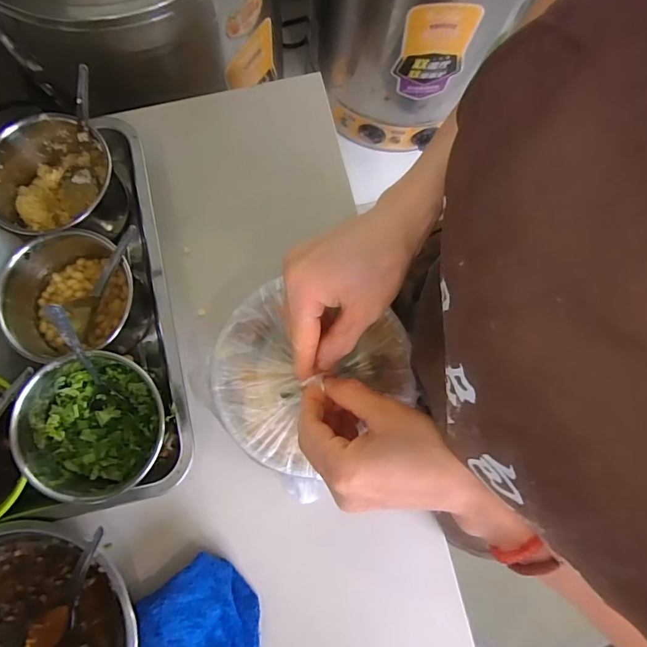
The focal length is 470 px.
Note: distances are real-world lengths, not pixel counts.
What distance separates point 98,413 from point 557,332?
40.9 cm

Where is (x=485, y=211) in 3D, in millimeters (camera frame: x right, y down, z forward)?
(68, -48, 204)

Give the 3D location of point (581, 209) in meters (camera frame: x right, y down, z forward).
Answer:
(0.090, -0.041, 0.171)

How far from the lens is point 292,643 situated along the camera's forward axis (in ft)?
1.485

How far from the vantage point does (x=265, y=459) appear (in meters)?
0.334

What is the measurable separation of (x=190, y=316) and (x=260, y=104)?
25.8cm

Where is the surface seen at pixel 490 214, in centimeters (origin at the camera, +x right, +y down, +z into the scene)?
(6.9, -4.6, 20.0)

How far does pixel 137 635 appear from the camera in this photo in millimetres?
405

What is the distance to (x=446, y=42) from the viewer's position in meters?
0.695

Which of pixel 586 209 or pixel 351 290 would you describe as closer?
pixel 586 209

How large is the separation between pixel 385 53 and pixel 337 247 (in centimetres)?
61.2

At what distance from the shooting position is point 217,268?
0.513 metres

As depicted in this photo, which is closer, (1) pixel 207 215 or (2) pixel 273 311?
(2) pixel 273 311

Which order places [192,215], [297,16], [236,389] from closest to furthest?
1. [236,389]
2. [192,215]
3. [297,16]

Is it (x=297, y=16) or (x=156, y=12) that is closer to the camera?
(x=156, y=12)

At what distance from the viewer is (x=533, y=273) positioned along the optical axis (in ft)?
0.602

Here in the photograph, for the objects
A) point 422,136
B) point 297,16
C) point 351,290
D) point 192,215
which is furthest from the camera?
point 297,16

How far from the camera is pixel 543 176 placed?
18.0 centimetres

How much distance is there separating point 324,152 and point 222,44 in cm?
19.4

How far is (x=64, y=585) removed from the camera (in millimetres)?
435

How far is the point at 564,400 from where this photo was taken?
179mm

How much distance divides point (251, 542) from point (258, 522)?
0.061ft

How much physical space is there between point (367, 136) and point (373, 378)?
29.09 inches
